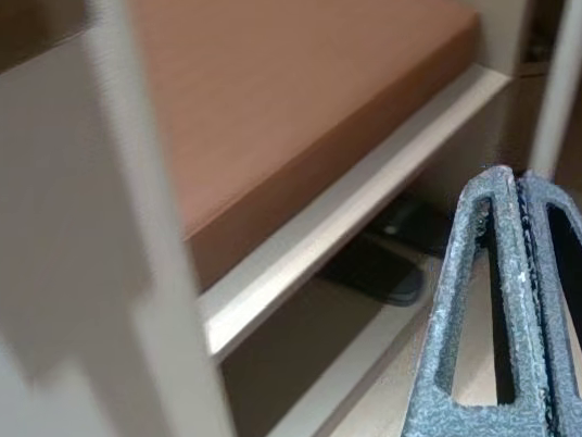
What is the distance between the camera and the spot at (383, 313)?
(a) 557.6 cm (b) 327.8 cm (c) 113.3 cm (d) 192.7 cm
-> c
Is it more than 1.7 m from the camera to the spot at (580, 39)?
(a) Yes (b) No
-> b
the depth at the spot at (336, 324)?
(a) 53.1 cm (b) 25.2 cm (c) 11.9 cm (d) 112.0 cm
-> d
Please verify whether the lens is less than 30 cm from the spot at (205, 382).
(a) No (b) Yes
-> a
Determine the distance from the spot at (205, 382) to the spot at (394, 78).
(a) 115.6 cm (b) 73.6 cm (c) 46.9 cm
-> c
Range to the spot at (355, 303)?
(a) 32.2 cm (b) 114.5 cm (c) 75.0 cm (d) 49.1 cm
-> b
